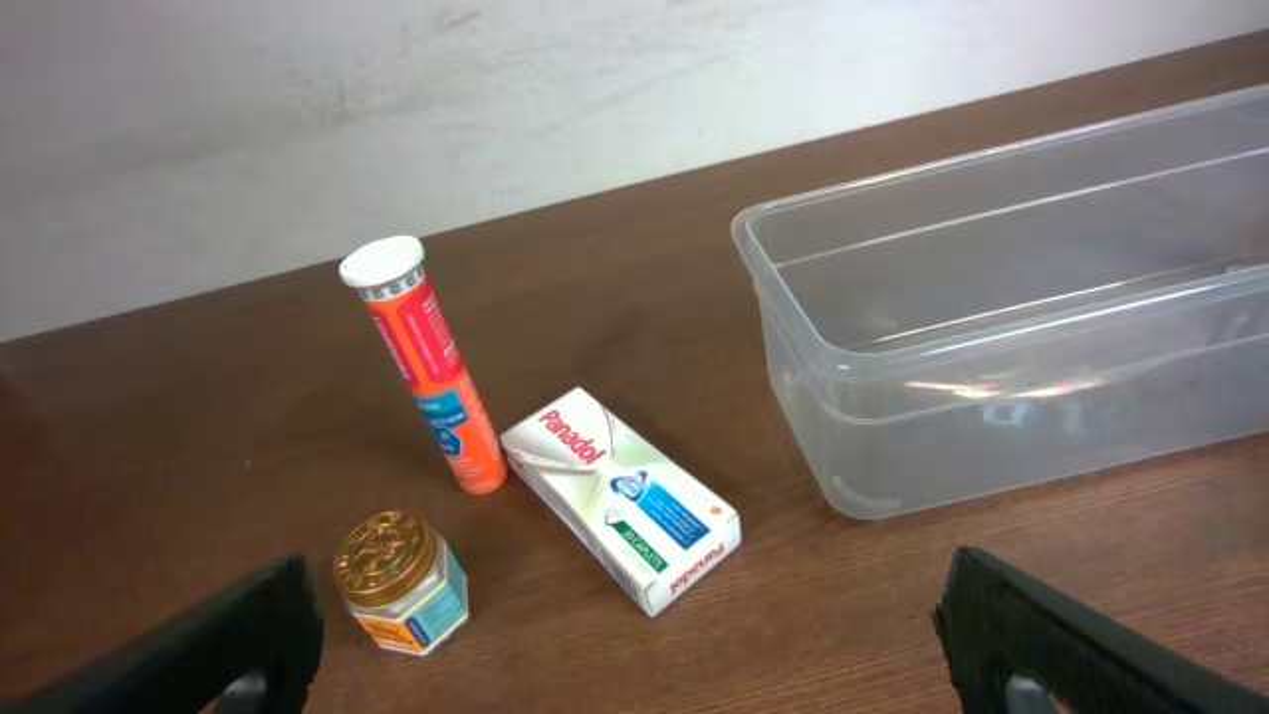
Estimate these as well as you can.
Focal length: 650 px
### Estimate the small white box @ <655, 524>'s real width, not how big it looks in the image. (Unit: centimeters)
Around 5.1 centimeters

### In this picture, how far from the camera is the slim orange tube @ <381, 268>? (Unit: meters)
Around 0.256 meters

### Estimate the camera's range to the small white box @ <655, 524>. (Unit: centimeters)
Around 26.7 centimeters

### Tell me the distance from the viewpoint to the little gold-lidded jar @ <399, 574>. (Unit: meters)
Around 0.243 meters

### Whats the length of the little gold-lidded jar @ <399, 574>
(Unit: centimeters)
Around 5.8 centimeters

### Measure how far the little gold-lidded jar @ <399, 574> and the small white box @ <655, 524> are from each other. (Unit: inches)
Around 4.0 inches

